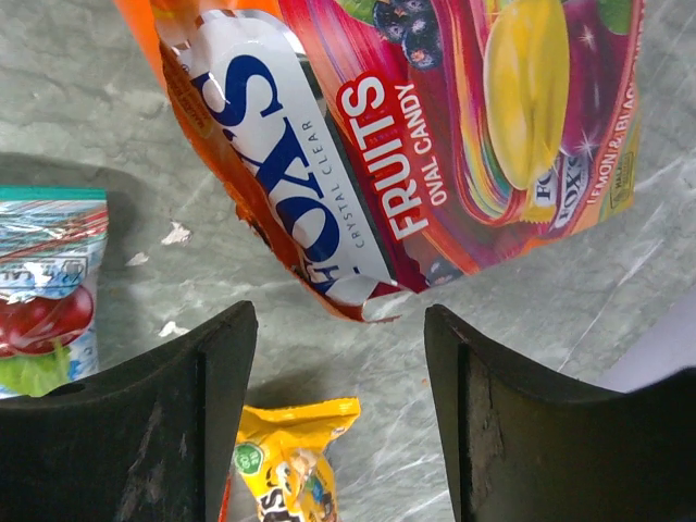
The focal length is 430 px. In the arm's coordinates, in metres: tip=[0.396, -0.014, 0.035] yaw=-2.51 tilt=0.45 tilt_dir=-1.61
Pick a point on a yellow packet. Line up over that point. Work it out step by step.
Yellow packet: at (281, 462)
Spot straight below the gripper: (347, 306)
Gap right in the image ≈ -0.029 m
Gap up in the image ≈ -0.079 m
Image right, in the arm's axes = (cos(yaw), sin(yaw)) = (cos(-2.51), sin(-2.51)) = (-0.807, -0.590)
Image up, in the arm's axes = (-sin(yaw), cos(yaw)) = (0.590, -0.807)
Move = gap right × image right + gap up × image up = -0.029 × (-0.807, -0.590) + (-0.079) × (0.590, -0.807) = (-0.023, 0.081) m
Target = tip + move = (0.396, -0.014) + (-0.023, 0.081) = (0.373, 0.067) m
Length of the move = √((-0.023)² + 0.081²) = 0.084 m
Lined up before the move (within 0.02 m)? 0.084 ≥ 0.02, so no
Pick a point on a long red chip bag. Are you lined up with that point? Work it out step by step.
Long red chip bag: at (405, 144)
Spot straight below the gripper: (347, 306)
Gap right in the image ≈ 0.013 m
Gap up in the image ≈ 0.060 m
Image right, in the arm's axes = (cos(yaw), sin(yaw)) = (cos(-2.51), sin(-2.51)) = (-0.807, -0.590)
Image up, in the arm's axes = (-sin(yaw), cos(yaw)) = (0.590, -0.807)
Move = gap right × image right + gap up × image up = 0.013 × (-0.807, -0.590) + 0.060 × (0.590, -0.807) = (0.025, -0.056) m
Target = tip + move = (0.396, -0.014) + (0.025, -0.056) = (0.421, -0.070) m
Length of the move = √(0.025² + (-0.056)²) = 0.061 m
Lined up (within 0.02 m)? 0.061 ≥ 0.02, so no
